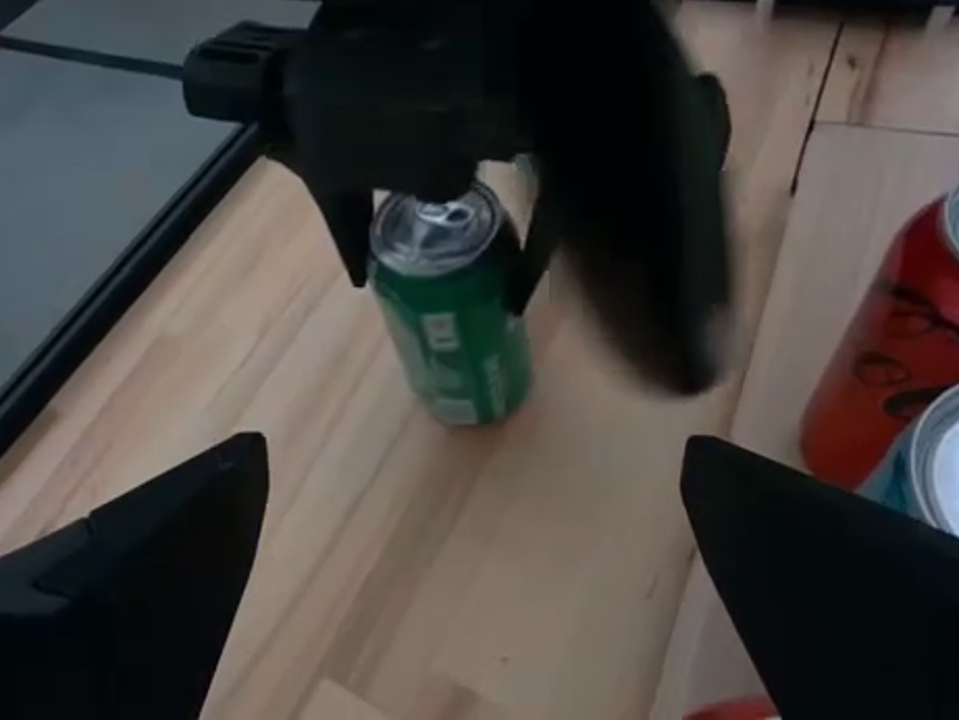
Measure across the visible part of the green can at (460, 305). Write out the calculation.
Actual size ≈ 5.0 cm
Opposite edges: (382, 313), (504, 301)
Size in pixels = √((504 - 382)² + (313 - 301)²) = 123 px
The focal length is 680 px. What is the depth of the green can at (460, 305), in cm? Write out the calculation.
Depth = focal length × actual size / size in pixels = 680 × 5.0 / 123 = 27.6 cm
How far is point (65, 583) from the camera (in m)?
0.060
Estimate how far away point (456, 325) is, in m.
0.275
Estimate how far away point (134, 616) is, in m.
0.066
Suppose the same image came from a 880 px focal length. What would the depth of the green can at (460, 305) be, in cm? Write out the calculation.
Depth = focal length × actual size / size in pixels = 880 × 5.0 / 123 = 35.8 cm
